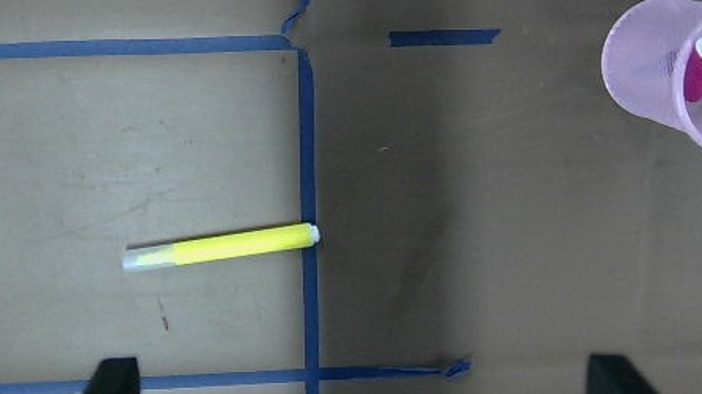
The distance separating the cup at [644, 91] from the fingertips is 34 centimetres.
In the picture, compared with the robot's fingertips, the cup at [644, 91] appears higher.
